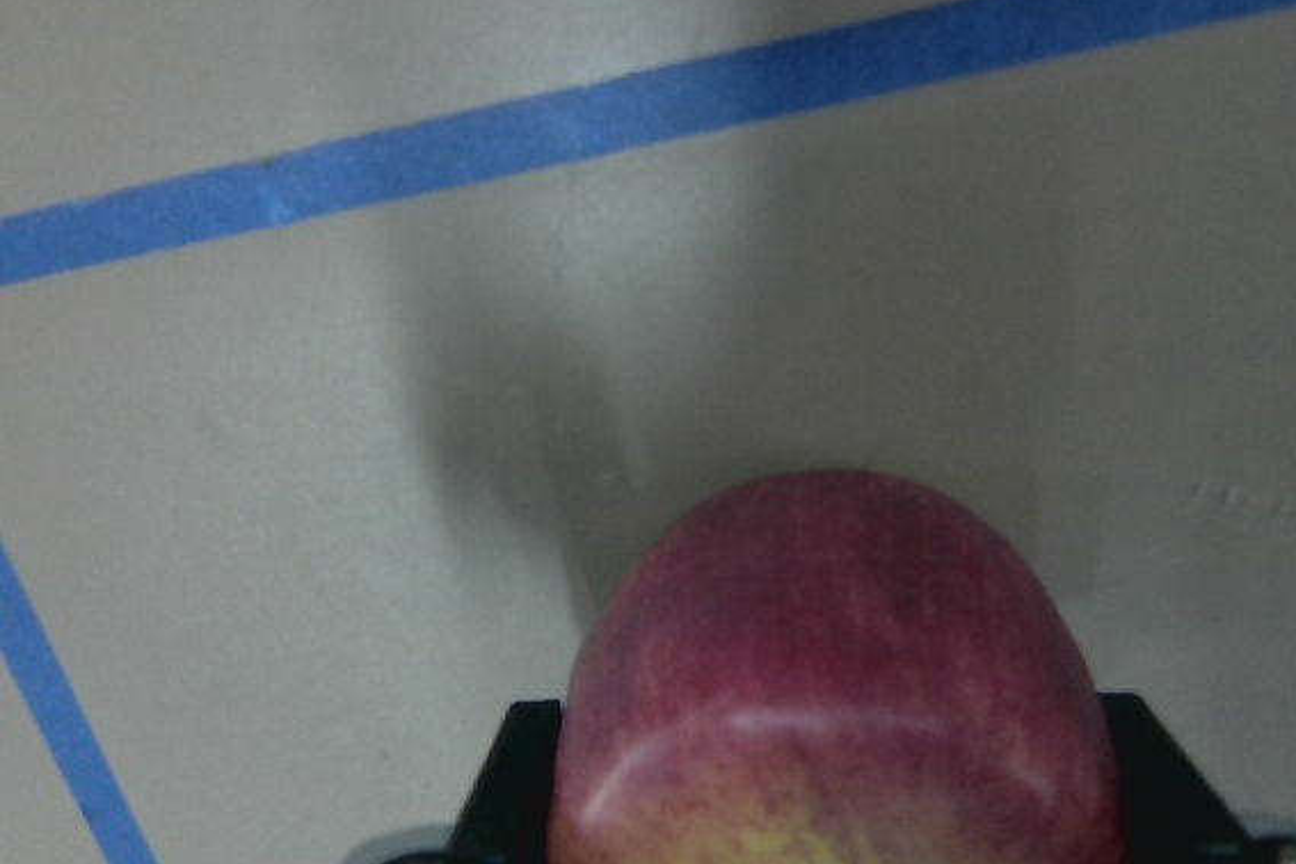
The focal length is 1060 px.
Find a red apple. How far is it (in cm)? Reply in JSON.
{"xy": [835, 702], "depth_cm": 11.9}
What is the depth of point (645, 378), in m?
0.160
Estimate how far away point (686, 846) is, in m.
0.118
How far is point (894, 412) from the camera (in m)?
0.159
